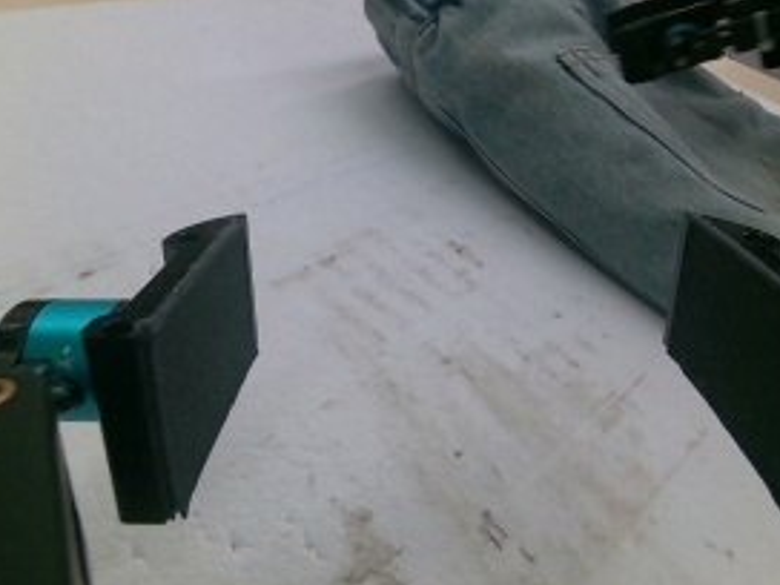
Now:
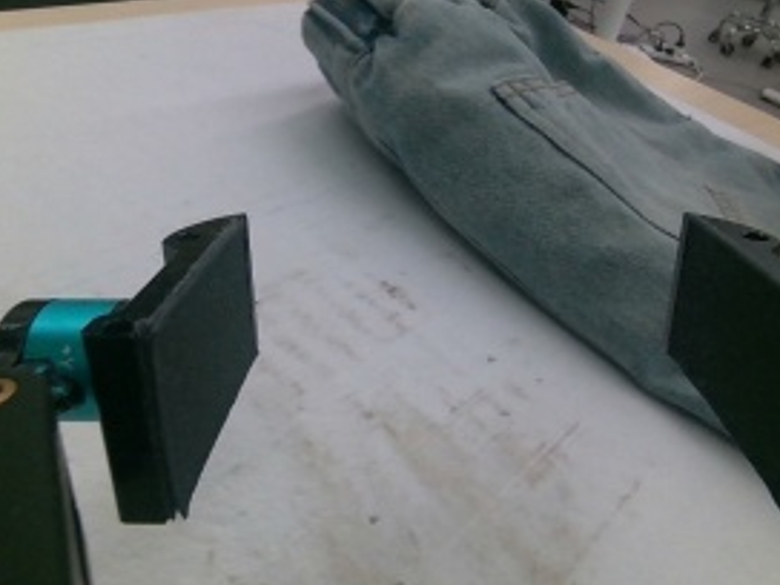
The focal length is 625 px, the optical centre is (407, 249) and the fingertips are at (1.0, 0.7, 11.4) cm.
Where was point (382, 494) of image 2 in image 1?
[465, 432]
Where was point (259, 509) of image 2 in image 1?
[351, 440]
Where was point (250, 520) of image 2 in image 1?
[344, 450]
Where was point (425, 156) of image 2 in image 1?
[490, 122]
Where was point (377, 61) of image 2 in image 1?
[442, 30]
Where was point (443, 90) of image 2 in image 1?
[509, 58]
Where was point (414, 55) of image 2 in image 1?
[479, 25]
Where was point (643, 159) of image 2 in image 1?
[699, 131]
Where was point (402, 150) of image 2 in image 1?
[466, 117]
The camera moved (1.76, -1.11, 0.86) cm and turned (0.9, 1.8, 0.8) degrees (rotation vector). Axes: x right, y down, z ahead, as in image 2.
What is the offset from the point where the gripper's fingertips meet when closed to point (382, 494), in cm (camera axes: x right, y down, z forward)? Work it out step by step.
In image 1: (465, 432)
Lens distortion: small
Without the rotation = (465, 432) rotated by (-0.9, -1.8, -0.8) degrees = (448, 442)
Parallax in x = 448 - 382 = 66 px
Pixels from centre = 448 - 407 = 41 px
Depth = (focal length * move right - pixels from centre * move ahead) / parallax = (625 * 1.76 - 41 * 0.86) / 66 = (1100 - 35.26) / 66 = 1064.74 / 66 = 16.1 cm
Right of the camera = (x - centre x) * depth / focal length = (382 - 407) * 16.1 / 625 = -0.6 cm
Down from the camera = (y - centre y) * depth / focal length = (494 - 249) * 16.1 / 625 = 6.3 cm
From the fingertips = (right, down, depth) - fingertips = (-0.6, 6.3, 16.1) - (1.0, 0.7, 11.4) = (-1.6, 5.6, 4.7) cm
Would closing now pinch that exact spot? no
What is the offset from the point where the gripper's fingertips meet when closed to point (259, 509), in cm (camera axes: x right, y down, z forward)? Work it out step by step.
In image 1: (351, 440)
Lens distortion: small
Without the rotation = (351, 440) rotated by (-0.9, -1.8, -0.8) degrees = (334, 452)
Parallax in x = 334 - 259 = 75 px
Pixels from centre = 334 - 407 = -73 px
Depth = (focal length * move right - pixels from centre * move ahead) / parallax = (625 * 1.76 - (-73) * 0.86) / 75 = (1100 - (-62.78)) / 75 = 1162.78 / 75 = 15.5 cm
Right of the camera = (x - centre x) * depth / focal length = (259 - 407) * 15.5 / 625 = -3.7 cm
Down from the camera = (y - centre y) * depth / focal length = (509 - 249) * 15.5 / 625 = 6.4 cm
From the fingertips = (right, down, depth) - fingertips = (-3.7, 6.4, 15.5) - (1.0, 0.7, 11.4) = (-4.7, 5.7, 4.1) cm
Would closing now pinch that exact spot? no
